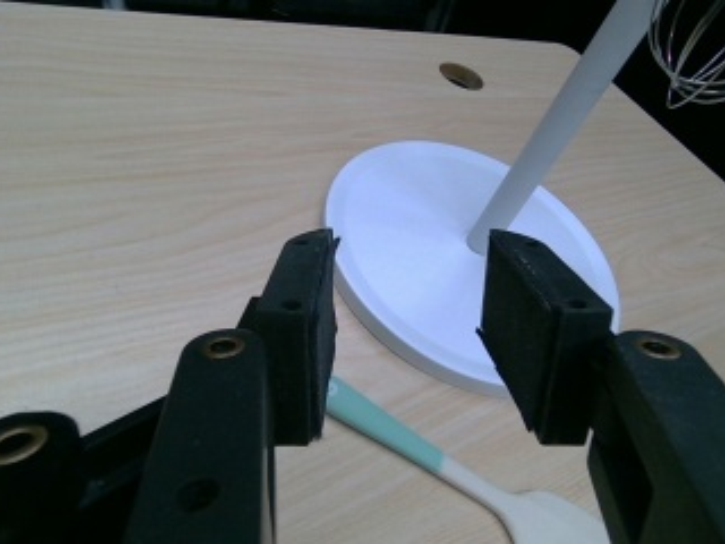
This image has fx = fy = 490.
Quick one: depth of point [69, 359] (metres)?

The camera is 0.218 m from point [69, 359].

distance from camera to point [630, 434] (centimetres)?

It's about 6.5 cm away.

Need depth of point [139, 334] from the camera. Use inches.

It's 9.2 in away.

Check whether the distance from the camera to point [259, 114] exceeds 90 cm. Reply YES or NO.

NO

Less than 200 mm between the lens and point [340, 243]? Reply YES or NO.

NO

